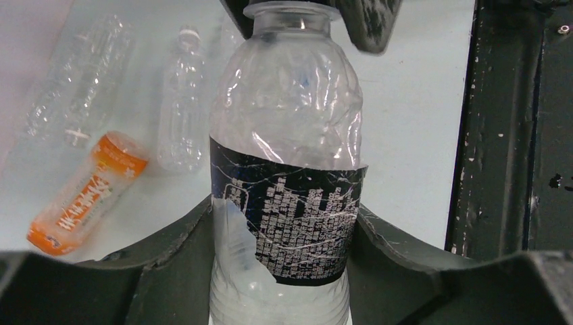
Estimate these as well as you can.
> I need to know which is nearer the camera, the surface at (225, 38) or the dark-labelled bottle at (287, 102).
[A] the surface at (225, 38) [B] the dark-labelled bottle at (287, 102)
B
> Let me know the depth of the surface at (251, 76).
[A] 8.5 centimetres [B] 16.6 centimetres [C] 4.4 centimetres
A
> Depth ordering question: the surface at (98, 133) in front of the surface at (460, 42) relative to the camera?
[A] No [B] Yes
A
